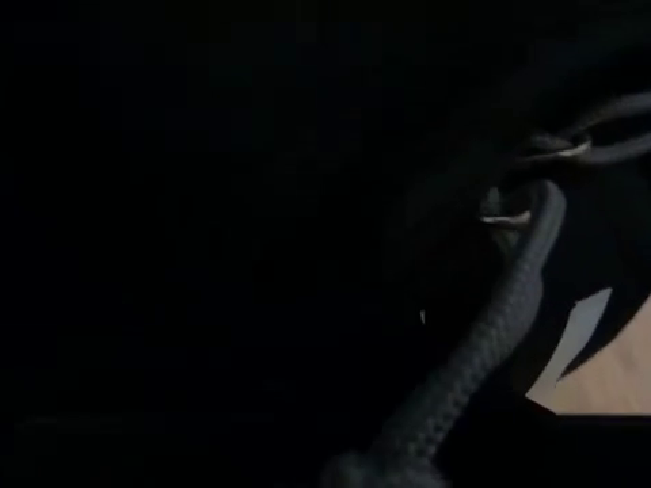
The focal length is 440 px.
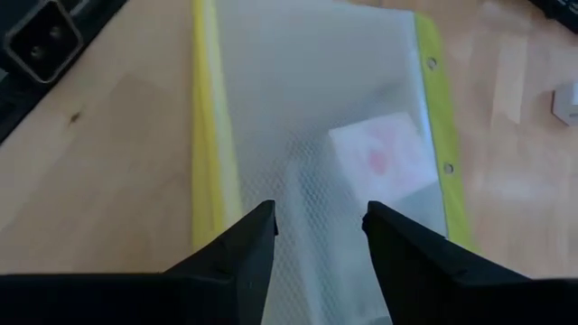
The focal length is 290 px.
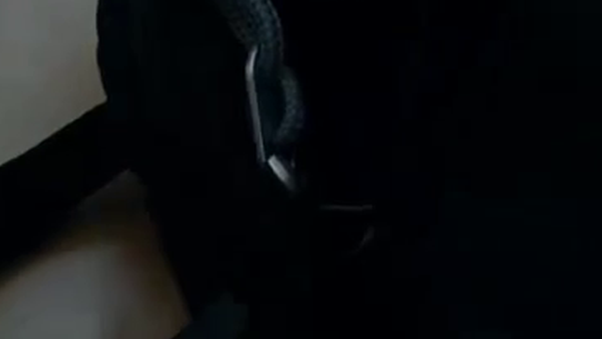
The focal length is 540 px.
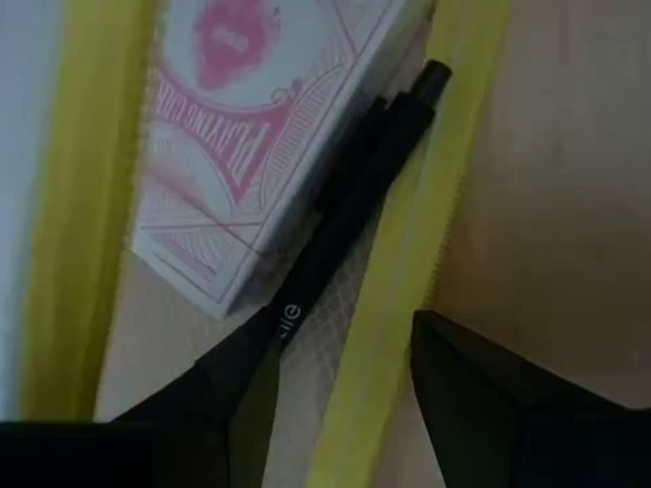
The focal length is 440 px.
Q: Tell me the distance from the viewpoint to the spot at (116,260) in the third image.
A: 16.9 cm
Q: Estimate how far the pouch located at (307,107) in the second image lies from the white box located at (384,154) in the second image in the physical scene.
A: 7.9 cm
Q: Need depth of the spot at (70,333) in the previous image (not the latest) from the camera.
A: 15.3 cm
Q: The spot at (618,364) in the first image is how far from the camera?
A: 22.9 cm
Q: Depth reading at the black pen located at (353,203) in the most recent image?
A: 11.0 cm
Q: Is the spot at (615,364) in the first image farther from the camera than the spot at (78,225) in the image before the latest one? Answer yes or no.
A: Yes
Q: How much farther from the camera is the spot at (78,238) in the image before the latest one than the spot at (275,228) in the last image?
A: 5.9 cm
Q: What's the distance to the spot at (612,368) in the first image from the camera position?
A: 22.8 cm
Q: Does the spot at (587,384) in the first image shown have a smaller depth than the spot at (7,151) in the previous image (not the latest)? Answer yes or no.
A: No
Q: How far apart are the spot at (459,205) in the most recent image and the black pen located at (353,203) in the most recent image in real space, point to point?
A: 2.5 cm
